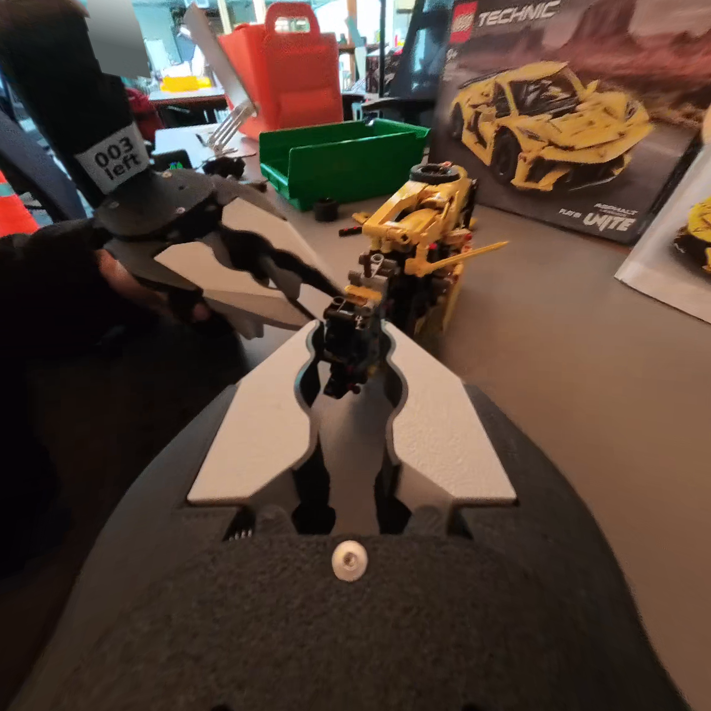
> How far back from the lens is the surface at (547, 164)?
roughly 0.446 metres
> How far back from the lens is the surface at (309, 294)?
roughly 0.357 metres
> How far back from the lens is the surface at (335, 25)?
roughly 4.082 metres
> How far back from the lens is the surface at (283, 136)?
roughly 0.636 metres
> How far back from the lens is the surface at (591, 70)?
roughly 0.372 metres
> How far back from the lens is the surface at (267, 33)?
roughly 0.798 metres
